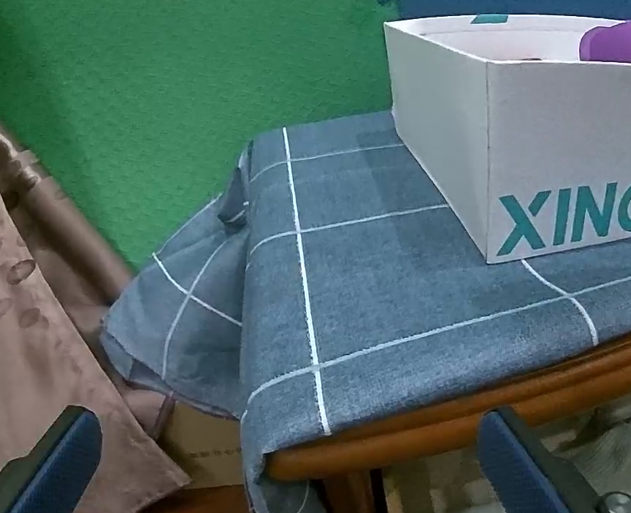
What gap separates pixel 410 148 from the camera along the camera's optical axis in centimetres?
37.9

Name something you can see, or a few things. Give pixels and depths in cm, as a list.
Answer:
- white box (621, 164): 20.6 cm
- blue checked cloth (409, 286): 23.5 cm

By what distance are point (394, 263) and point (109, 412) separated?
43.4 centimetres

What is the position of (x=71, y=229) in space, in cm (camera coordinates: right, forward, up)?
(-34.2, 56.5, 4.1)

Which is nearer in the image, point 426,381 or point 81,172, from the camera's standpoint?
point 426,381

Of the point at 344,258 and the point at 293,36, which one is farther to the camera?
the point at 293,36

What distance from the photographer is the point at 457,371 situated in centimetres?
17.5

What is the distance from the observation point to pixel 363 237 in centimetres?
28.3

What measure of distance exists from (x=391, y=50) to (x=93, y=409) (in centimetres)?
52.0

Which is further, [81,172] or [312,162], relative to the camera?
[81,172]

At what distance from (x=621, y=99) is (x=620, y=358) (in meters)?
0.130

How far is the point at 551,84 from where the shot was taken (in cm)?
18.2

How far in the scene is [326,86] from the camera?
526 mm

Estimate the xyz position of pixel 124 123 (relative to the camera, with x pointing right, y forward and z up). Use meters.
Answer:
(-0.248, 0.536, 0.178)

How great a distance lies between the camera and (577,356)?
0.572ft

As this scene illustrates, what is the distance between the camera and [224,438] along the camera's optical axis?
1.809 ft

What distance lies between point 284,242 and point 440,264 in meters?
0.103

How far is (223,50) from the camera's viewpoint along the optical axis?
1.634ft
